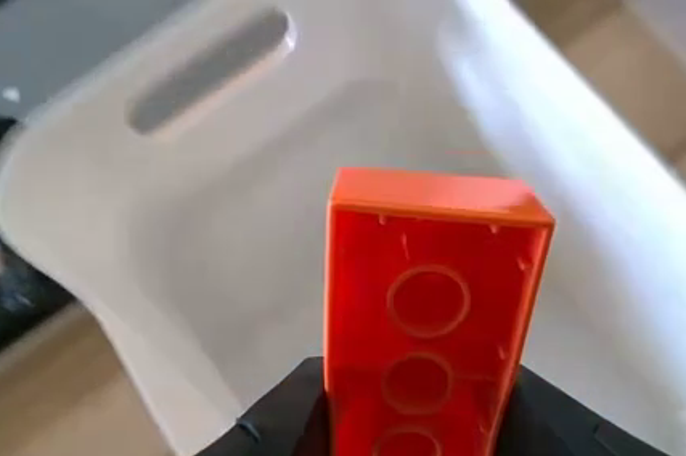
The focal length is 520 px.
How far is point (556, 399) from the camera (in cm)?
8.5
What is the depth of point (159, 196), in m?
0.190
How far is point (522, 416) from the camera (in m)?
0.081
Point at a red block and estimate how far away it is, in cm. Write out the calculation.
Pixel: (439, 238)
Opposite edges: (326, 339), (521, 351)
Size in pixels = √((521 − 326)² + (351 − 339)²) = 195 px
Real size ≈ 3.1 cm
Depth = focal length × real size / size in pixels = 520 × 3.1 / 195 = 8.3 cm
